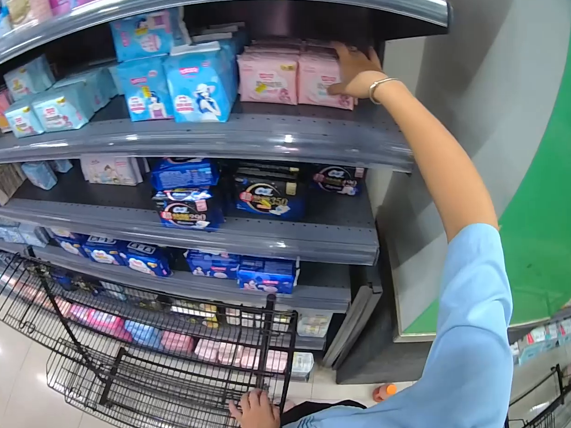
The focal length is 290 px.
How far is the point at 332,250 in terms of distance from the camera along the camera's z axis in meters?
0.622

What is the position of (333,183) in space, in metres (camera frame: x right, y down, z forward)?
(0.115, -0.073, 0.676)

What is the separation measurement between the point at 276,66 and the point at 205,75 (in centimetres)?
12.7

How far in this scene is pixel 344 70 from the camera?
1.354 feet

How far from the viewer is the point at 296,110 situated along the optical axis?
1.606ft

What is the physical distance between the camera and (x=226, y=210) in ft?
2.027

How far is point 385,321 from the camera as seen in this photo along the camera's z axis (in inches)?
36.91

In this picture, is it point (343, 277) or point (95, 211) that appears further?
point (343, 277)

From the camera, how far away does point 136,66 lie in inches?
14.37

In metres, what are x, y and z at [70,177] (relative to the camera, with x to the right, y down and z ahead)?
(-0.712, -0.127, 0.752)

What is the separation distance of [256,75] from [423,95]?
48.7cm

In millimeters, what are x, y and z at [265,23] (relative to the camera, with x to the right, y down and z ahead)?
(-57, -1000, 1253)

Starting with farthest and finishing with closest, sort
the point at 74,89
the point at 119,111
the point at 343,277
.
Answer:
1. the point at 343,277
2. the point at 119,111
3. the point at 74,89

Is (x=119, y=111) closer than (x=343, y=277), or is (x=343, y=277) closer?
(x=119, y=111)

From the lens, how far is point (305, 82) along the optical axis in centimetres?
45.5

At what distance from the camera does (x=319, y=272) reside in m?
0.810

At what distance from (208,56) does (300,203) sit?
0.352 m

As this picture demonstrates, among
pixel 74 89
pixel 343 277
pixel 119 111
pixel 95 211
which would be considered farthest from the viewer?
pixel 343 277

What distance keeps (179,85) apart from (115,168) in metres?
0.402

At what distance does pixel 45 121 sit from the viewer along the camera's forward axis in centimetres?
41.2

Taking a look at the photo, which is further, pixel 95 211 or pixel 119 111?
pixel 95 211

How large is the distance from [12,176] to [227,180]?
0.810 m

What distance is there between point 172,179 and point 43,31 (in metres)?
0.380
